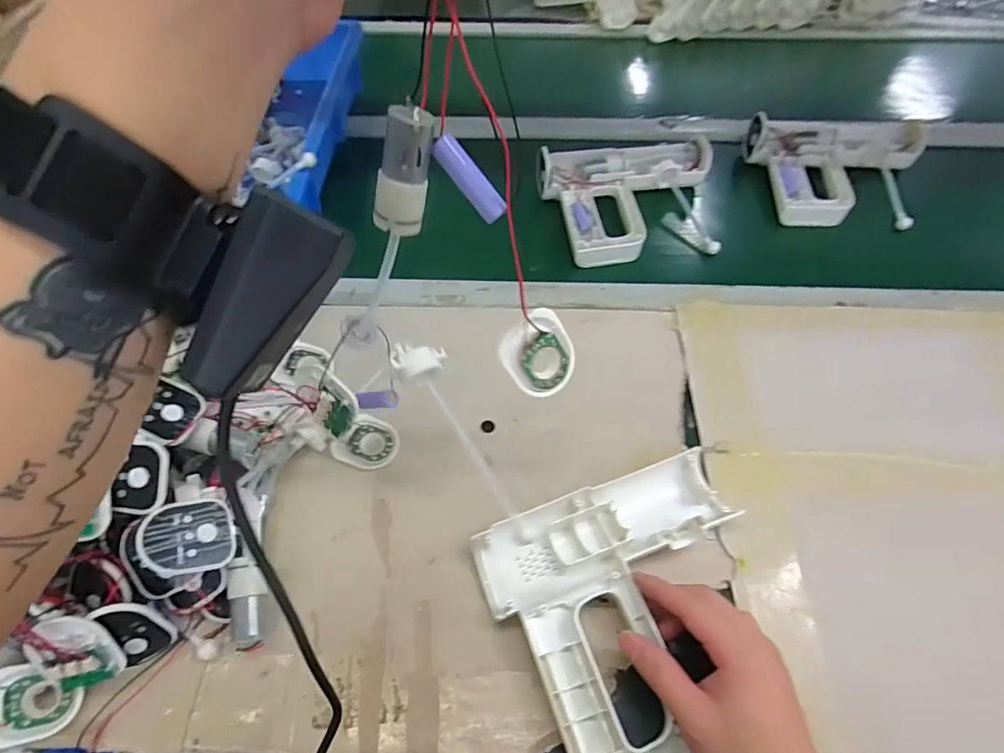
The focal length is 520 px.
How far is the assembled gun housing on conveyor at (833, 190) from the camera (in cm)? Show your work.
Endpoints: (742, 145), (920, 156)
True size ≈ 22.8 cm
Size in the image = √((920 - 742)² + (156 - 145)²) = 178 px
Distance from the camera = focal length · true size / size in the image = 520 · 22.8 / 178 = 66.6 cm
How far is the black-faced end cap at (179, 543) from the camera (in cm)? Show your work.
Endpoints: (135, 539), (236, 540)
True size ≈ 7.0 cm
Size in the image = √((236 - 135)² + (540 - 539)²) = 101 px
Distance from the camera = focal length · true size / size in the image = 520 · 7.0 / 101 = 36.0 cm
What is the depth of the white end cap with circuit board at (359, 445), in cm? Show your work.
Endpoints: (331, 439), (388, 464)
True size ≈ 5.5 cm
Size in the image = √((388 - 331)² + (464 - 439)²) = 62 px
Distance from the camera = focal length · true size / size in the image = 520 · 5.5 / 62 = 46.1 cm
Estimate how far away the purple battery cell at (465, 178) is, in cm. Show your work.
Endpoints: (437, 138), (500, 218)
True size ≈ 5.5 cm
Size in the image = √((500 - 437)² + (218 - 138)²) = 102 px
Distance from the camera = focal length · true size / size in the image = 520 · 5.5 / 102 = 28.0 cm
